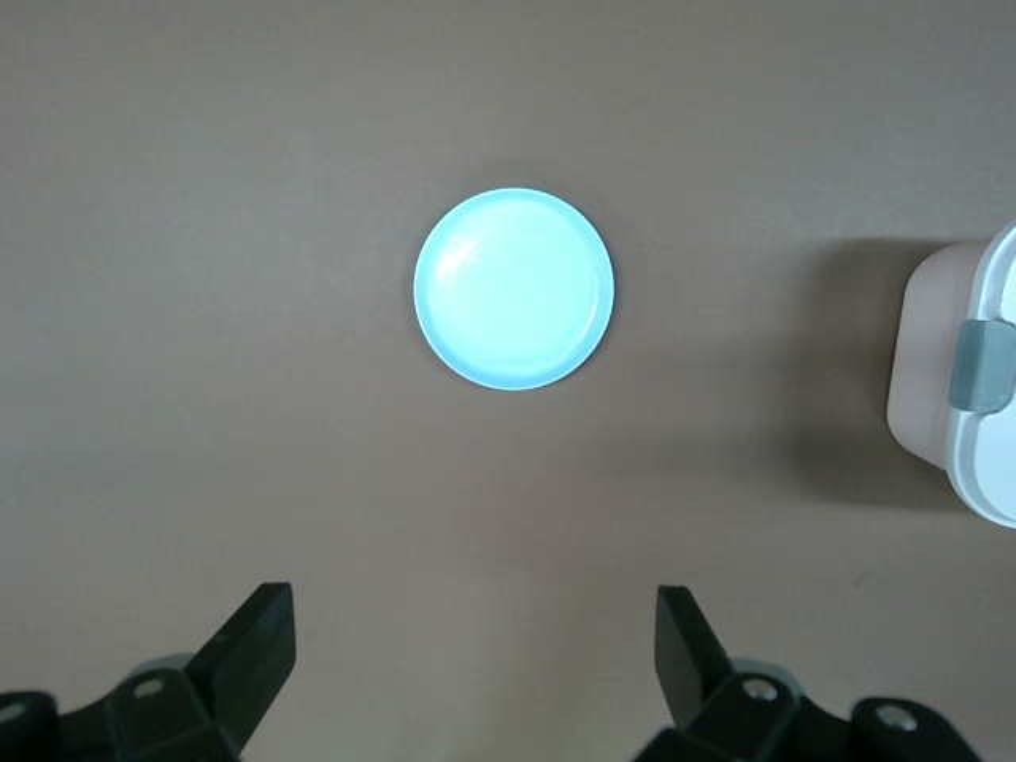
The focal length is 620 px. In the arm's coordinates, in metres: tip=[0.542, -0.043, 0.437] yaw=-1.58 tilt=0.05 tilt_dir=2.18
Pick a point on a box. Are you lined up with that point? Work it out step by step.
Box: at (972, 372)
Where the gripper would land: (520, 399)
Error right in the image ≈ 0.324 m
Error up in the image ≈ 0.037 m
Image right, in the arm's axes = (cos(yaw), sin(yaw)) = (cos(-1.58), sin(-1.58)) = (-0.009, -1.000)
Image up, in the arm's axes = (-sin(yaw), cos(yaw)) = (1.000, -0.009)
Move = error right * image right + error up * image up = 0.324 * (-0.009, -1.000) + 0.037 * (1.000, -0.009) = (0.034, -0.324) m
Target = tip + move = (0.542, -0.043) + (0.034, -0.324) = (0.576, -0.367) m
Distance to move = sqrt(0.034^2 + (-0.324)^2) = 0.326 m
Lined up (within 0.02 m)? 0.326 >= 0.02, so no
